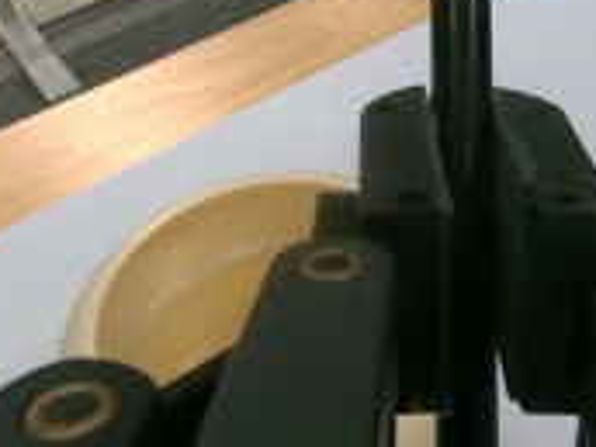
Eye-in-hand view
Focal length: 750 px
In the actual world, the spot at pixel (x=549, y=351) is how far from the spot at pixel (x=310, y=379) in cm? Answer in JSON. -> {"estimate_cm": 3.5}
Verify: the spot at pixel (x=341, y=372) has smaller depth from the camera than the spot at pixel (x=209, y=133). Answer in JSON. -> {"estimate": true}
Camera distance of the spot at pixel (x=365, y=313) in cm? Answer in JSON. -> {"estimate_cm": 7.2}
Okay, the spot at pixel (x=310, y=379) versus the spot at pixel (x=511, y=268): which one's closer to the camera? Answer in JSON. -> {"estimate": "spot at pixel (x=310, y=379)"}
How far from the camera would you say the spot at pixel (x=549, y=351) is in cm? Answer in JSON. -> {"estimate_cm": 8.5}
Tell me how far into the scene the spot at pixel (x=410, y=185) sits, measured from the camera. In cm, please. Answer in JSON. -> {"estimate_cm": 9.0}
